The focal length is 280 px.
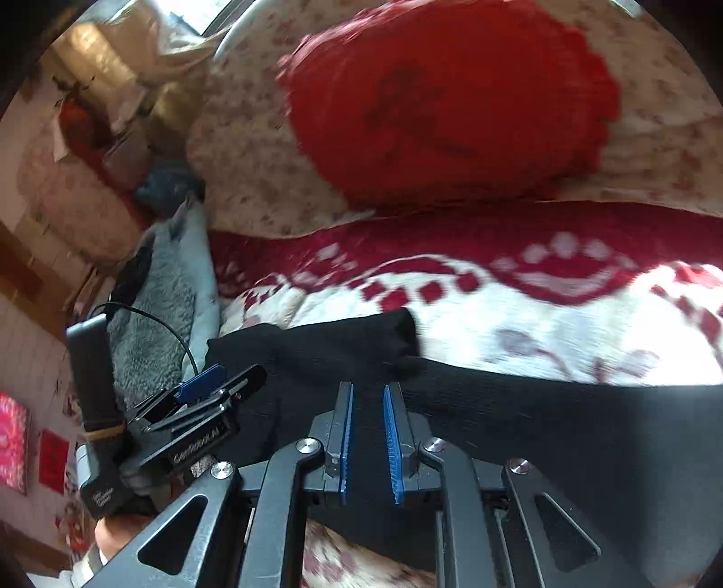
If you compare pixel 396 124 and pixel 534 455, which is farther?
pixel 396 124

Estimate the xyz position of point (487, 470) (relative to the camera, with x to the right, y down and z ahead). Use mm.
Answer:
(38, 46, 71)

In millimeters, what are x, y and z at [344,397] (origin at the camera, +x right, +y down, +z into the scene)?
(-8, 31, 110)

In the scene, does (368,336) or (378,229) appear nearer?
(368,336)

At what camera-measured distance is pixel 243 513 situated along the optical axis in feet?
0.202

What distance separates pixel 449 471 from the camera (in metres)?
0.067

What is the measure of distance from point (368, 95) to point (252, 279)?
0.356m

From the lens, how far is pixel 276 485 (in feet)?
0.205

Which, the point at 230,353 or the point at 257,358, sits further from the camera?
the point at 230,353

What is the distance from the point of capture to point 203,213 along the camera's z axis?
0.553m

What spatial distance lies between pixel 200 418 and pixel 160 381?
0.306m

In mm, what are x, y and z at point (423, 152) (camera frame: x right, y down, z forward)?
(64, -182, 257)

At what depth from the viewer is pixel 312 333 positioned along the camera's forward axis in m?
0.235

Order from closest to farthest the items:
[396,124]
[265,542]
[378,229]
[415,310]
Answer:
1. [265,542]
2. [415,310]
3. [396,124]
4. [378,229]

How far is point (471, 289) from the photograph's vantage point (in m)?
0.205

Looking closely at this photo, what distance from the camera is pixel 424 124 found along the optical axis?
0.231 m

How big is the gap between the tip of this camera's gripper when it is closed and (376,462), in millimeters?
53

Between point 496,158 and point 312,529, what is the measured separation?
1.247ft

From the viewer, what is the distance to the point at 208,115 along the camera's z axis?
510mm

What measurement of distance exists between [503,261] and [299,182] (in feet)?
1.404

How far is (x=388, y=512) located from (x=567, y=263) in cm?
21.1

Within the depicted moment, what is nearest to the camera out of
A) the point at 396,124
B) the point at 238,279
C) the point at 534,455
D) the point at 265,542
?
the point at 265,542

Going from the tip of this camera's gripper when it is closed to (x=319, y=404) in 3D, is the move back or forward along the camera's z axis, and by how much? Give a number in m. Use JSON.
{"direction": "forward", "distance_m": 0.064}

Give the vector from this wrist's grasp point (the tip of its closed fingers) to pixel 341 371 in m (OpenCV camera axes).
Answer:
(-0.017, 0.000, 0.069)

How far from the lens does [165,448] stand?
0.359ft

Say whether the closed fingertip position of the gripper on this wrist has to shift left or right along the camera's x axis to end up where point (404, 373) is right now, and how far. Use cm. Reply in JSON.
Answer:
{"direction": "right", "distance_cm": 2.5}

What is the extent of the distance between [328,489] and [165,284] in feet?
1.692
